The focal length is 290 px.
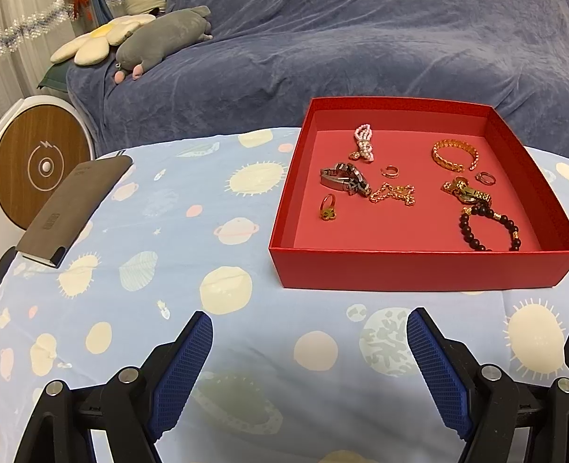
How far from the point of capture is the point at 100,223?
1.070ft

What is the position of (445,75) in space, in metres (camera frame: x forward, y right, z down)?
(0.587, 0.404, -0.407)

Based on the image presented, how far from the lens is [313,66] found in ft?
2.225

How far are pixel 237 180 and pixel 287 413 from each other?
0.246 metres

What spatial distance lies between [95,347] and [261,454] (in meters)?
0.176

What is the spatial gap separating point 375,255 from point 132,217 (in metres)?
0.284

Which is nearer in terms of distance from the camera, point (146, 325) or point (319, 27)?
point (146, 325)

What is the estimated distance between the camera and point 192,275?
24.6 cm

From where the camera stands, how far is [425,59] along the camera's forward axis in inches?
23.47

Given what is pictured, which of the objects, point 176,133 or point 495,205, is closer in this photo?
point 495,205

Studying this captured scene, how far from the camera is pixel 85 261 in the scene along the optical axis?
0.285 metres

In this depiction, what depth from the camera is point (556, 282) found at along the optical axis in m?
0.158

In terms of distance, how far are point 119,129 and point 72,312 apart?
89.9 cm

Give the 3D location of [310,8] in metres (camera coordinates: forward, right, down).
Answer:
(0.865, 0.076, -0.845)

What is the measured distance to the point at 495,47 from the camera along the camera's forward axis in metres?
0.616

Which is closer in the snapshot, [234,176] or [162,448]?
[162,448]

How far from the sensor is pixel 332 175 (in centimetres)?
29.6

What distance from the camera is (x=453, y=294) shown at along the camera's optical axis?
189 millimetres

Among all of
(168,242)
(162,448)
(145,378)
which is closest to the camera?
(145,378)

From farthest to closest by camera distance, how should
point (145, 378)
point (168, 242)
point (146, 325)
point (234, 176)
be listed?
point (234, 176) → point (168, 242) → point (146, 325) → point (145, 378)

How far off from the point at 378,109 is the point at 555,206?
0.777 feet

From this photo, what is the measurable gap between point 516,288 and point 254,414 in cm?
21.8

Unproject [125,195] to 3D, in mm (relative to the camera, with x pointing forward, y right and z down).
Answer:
(353, -218, -49)
